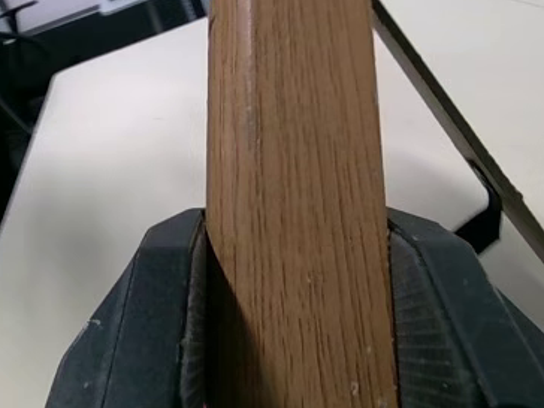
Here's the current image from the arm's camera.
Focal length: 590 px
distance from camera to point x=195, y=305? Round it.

3 inches

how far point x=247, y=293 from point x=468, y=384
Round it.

1 inch

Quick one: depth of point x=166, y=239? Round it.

3 inches

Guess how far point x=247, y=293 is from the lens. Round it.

3 inches

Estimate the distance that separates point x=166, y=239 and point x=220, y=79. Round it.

1 inch

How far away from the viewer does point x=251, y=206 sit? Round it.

3 inches

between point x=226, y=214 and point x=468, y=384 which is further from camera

point x=226, y=214

